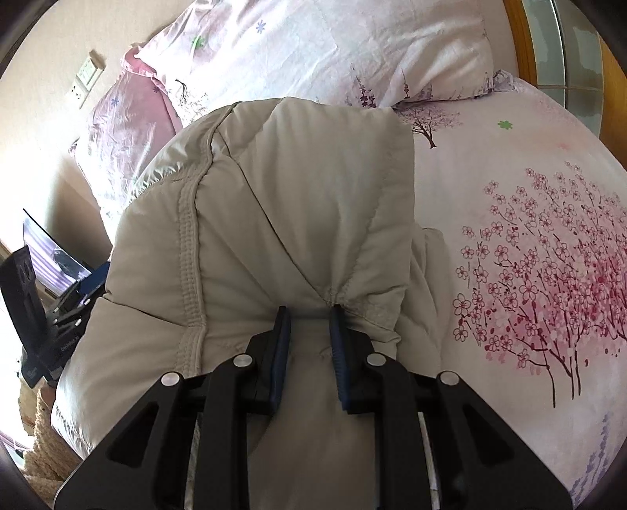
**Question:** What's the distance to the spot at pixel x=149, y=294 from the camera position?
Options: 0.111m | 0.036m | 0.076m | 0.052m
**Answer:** 0.111m

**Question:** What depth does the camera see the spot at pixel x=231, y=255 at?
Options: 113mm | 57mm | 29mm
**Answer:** 113mm

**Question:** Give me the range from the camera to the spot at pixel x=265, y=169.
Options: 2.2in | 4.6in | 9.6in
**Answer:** 4.6in

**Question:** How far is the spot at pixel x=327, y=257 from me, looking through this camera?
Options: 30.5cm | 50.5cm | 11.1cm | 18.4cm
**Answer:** 11.1cm

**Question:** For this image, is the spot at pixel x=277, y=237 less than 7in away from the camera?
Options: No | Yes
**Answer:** Yes

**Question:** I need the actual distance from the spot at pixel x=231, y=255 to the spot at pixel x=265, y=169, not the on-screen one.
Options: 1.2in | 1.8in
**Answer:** 1.8in

